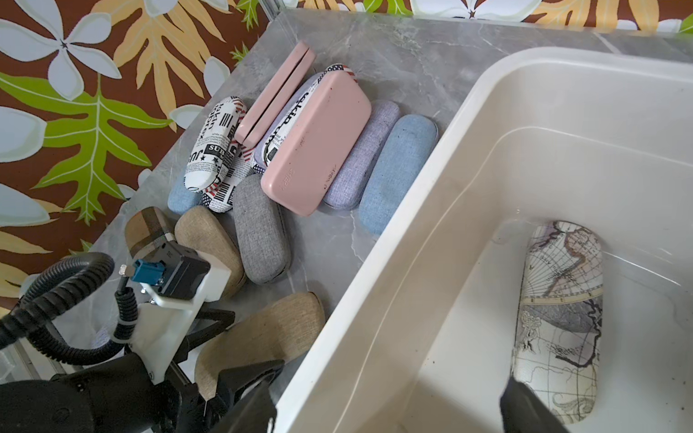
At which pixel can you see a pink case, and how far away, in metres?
(316, 147), 0.371 metres

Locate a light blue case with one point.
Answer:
(396,170)

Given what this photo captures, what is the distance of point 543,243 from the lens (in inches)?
10.40

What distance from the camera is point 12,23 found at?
0.488 meters

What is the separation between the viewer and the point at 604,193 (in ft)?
0.740

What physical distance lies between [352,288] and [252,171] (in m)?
0.375

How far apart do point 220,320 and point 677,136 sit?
1.362ft

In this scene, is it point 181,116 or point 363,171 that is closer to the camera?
point 363,171

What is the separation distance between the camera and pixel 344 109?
37.9cm

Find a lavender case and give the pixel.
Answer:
[364,156]

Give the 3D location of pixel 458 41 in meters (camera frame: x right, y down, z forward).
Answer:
(0.178, -0.256, 0.479)

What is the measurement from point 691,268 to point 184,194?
599 millimetres

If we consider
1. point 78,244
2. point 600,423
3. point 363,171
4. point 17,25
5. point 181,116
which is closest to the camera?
point 600,423

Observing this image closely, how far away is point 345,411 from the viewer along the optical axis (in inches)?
7.31

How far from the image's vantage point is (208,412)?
0.250 m

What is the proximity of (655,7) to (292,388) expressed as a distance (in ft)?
1.889

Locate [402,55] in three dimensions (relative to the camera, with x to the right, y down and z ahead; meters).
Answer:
(0.095, -0.247, 0.512)

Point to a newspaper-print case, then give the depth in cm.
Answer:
[213,147], 46.1 cm

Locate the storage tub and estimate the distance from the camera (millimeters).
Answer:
[652,70], 158 millimeters

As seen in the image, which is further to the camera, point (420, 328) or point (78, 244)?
point (78, 244)

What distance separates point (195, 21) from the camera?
0.663m

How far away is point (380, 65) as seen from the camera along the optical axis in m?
0.521
